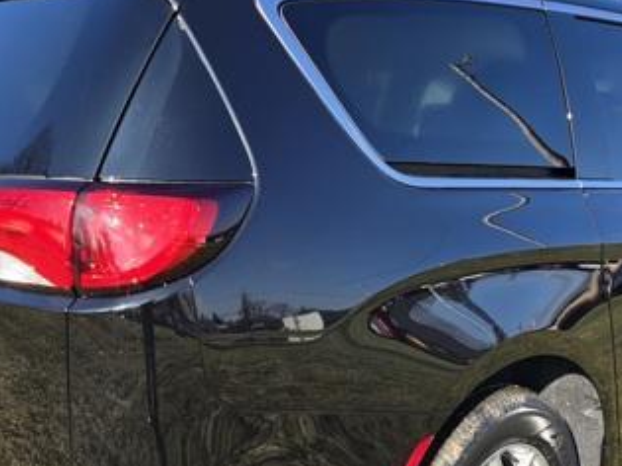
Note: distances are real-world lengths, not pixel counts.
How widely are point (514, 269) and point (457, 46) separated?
0.59 metres

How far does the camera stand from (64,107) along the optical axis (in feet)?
5.42

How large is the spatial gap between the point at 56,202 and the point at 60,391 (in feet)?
1.13

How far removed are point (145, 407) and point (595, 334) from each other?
4.38 ft

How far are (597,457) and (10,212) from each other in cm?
177

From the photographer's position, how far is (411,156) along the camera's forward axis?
1.93 m

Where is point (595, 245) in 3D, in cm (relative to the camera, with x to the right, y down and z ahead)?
(78, 4, 228)

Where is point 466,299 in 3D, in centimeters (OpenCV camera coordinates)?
(36, 15, 191)

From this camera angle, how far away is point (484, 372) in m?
1.96

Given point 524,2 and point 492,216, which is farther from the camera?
point 524,2

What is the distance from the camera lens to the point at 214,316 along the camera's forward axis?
1.53 metres

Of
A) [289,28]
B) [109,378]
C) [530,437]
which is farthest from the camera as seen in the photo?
[530,437]

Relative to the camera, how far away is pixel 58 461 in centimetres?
158

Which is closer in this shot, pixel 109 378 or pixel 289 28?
pixel 109 378

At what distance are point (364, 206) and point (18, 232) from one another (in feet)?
2.20

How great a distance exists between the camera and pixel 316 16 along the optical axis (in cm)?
186

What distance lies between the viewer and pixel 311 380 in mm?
1650

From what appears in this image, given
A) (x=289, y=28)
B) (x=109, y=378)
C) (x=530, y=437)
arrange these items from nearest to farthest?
(x=109, y=378), (x=289, y=28), (x=530, y=437)

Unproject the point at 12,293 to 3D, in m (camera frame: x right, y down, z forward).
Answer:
(-0.55, 0.11, 1.59)

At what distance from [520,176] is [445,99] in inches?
11.6

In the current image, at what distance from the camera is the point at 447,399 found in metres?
1.88

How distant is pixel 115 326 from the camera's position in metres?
1.49
